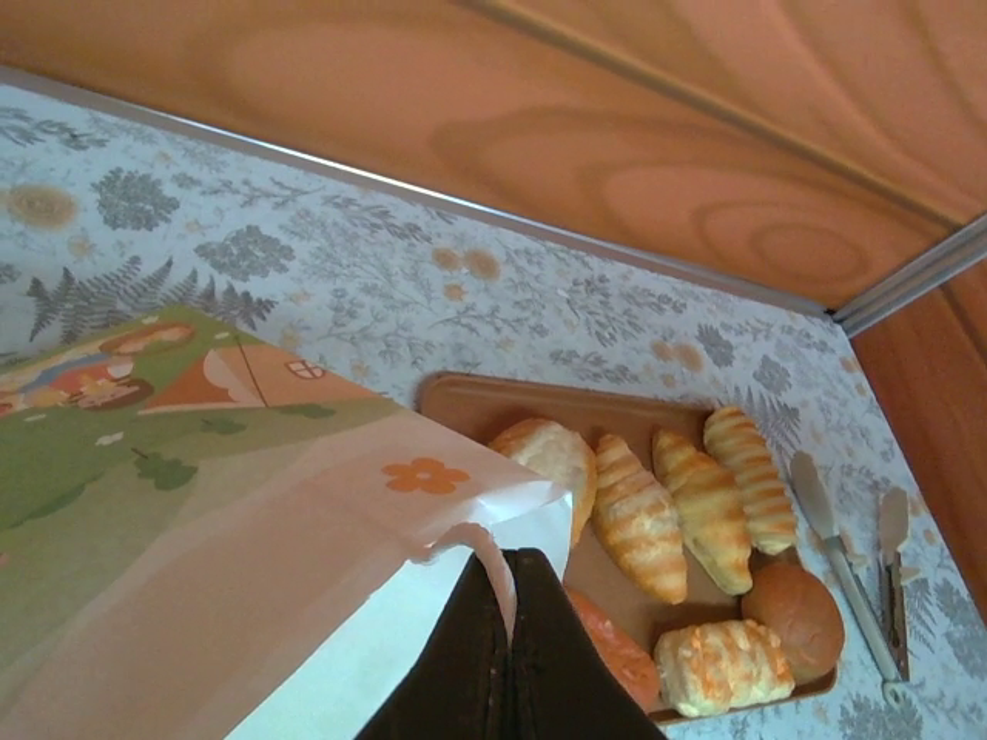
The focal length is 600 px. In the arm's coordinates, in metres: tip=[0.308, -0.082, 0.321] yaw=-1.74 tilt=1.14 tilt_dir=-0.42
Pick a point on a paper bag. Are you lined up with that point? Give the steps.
Paper bag: pixel (213, 574)
Spot straight below the gripper: (232, 727)
Offset right in the image ≈ -0.040 m
Offset up in the image ≈ 0.011 m
Image right, in the arm's axes = (cos(yaw), sin(yaw)) = (cos(-1.74), sin(-1.74)) = (-0.168, -0.986)
Image up, in the arm's axes = (-sin(yaw), cos(yaw)) = (0.986, -0.168)
Move = offset right × image right + offset up × image up = -0.040 × (-0.168, -0.986) + 0.011 × (0.986, -0.168) = (0.018, 0.038) m
New position = tip + move = (0.308, -0.082) + (0.018, 0.038) = (0.326, -0.044) m
Length of the move = √(0.018² + 0.038²) = 0.042 m
Lined up (within 0.02 m)? 0.042 ≥ 0.02, so no
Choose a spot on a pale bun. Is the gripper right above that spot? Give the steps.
Pale bun: pixel (543, 446)
Spot straight below the gripper: (232, 727)
Offset right in the image ≈ 0.167 m
Offset up in the image ≈ 0.183 m
Image right, in the arm's axes = (cos(yaw), sin(yaw)) = (cos(-1.74), sin(-1.74)) = (-0.168, -0.986)
Image up, in the arm's axes = (-sin(yaw), cos(yaw)) = (0.986, -0.168)
Move = offset right × image right + offset up × image up = 0.167 × (-0.168, -0.986) + 0.183 × (0.986, -0.168) = (0.152, -0.195) m
New position = tip + move = (0.308, -0.082) + (0.152, -0.195) = (0.460, -0.277) m
Length of the move = √(0.152² + (-0.195)²) = 0.247 m
Lined up (within 0.02 m)? 0.247 ≥ 0.02, so no
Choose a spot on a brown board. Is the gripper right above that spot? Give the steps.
Brown board: pixel (478, 407)
Spot straight below the gripper: (232, 727)
Offset right in the image ≈ 0.139 m
Offset up in the image ≈ 0.238 m
Image right, in the arm's axes = (cos(yaw), sin(yaw)) = (cos(-1.74), sin(-1.74)) = (-0.168, -0.986)
Image up, in the arm's axes = (-sin(yaw), cos(yaw)) = (0.986, -0.168)
Move = offset right × image right + offset up × image up = 0.139 × (-0.168, -0.986) + 0.238 × (0.986, -0.168) = (0.211, -0.177) m
New position = tip + move = (0.308, -0.082) + (0.211, -0.177) = (0.519, -0.259) m
Length of the move = √(0.211² + (-0.177)²) = 0.275 m
Lined up (within 0.02 m)? 0.275 ≥ 0.02, so no
